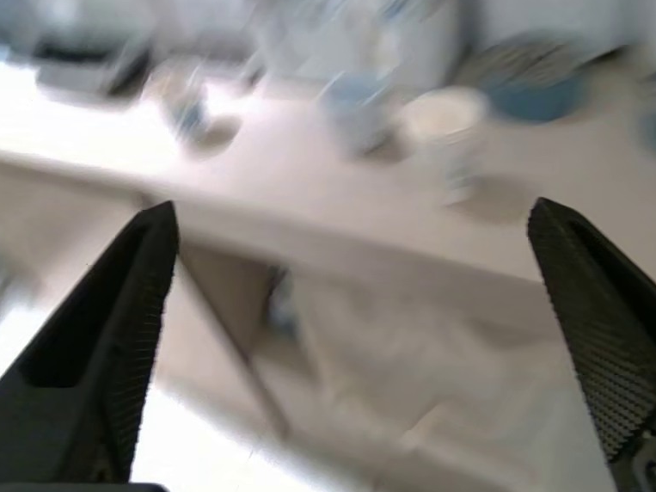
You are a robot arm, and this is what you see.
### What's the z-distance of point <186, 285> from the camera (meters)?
0.930

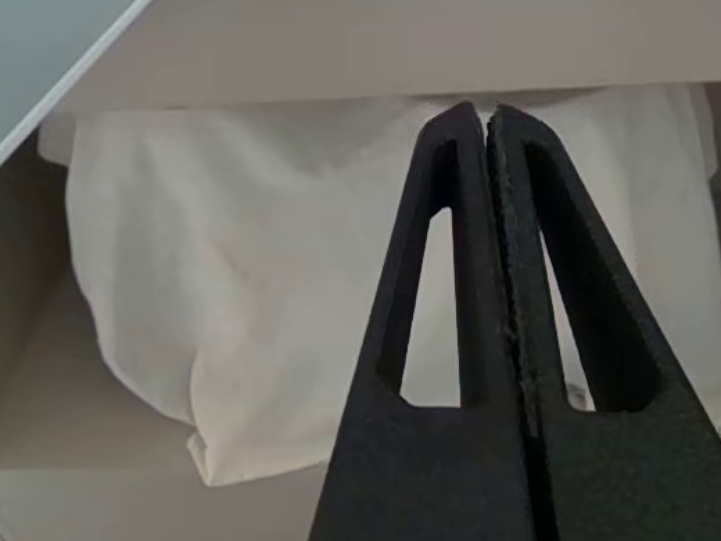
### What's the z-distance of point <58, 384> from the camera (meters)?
0.902

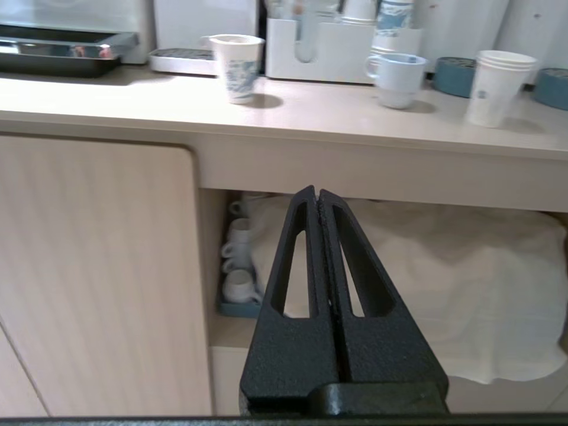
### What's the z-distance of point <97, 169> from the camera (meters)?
0.558

